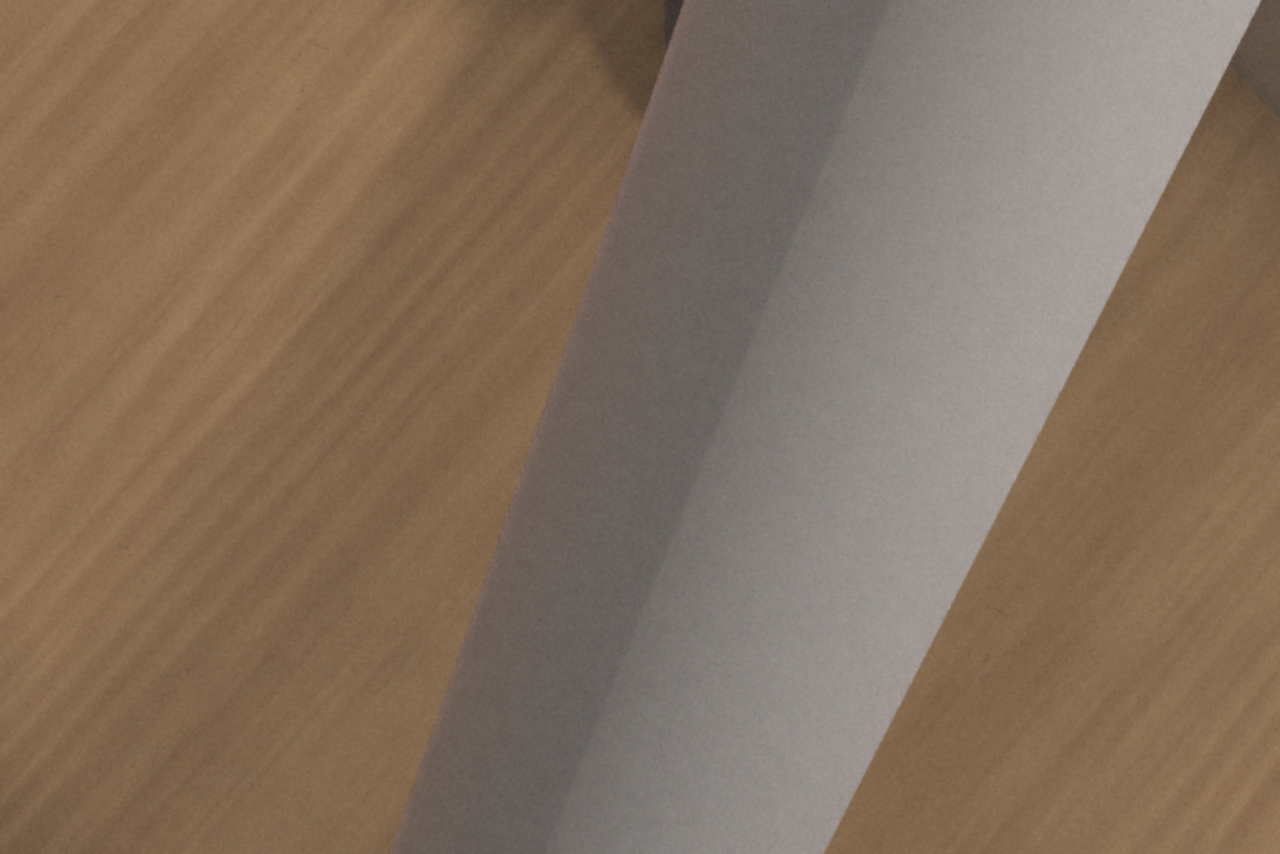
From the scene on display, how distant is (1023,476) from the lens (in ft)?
1.97

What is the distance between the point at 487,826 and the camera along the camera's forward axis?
34.8 cm

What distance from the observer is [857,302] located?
0.28m

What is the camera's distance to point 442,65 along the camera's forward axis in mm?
618

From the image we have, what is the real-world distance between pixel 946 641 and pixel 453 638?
0.386 feet

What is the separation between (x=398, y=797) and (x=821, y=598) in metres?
0.30

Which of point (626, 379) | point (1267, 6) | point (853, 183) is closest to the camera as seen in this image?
point (853, 183)

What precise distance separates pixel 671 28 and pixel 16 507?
194mm

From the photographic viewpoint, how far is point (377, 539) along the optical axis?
59.7 cm

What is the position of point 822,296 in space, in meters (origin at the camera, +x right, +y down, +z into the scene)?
(0.020, -0.015, 0.279)

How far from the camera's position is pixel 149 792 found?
1.921ft

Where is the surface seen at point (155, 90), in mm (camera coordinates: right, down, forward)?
(-120, -83, 616)

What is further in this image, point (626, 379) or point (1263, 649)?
point (1263, 649)

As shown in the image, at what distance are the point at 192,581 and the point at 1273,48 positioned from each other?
0.944 feet

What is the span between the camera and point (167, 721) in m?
0.59

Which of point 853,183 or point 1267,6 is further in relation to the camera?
point 1267,6

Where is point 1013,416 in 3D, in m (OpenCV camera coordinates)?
(0.045, -0.001, 0.297)

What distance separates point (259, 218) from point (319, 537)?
0.08 meters

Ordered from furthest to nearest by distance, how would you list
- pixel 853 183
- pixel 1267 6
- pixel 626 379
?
pixel 1267 6, pixel 626 379, pixel 853 183

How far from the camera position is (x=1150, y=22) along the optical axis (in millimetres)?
257

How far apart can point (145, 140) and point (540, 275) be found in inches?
4.07

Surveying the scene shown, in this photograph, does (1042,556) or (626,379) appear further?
(1042,556)

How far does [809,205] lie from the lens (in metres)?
0.27
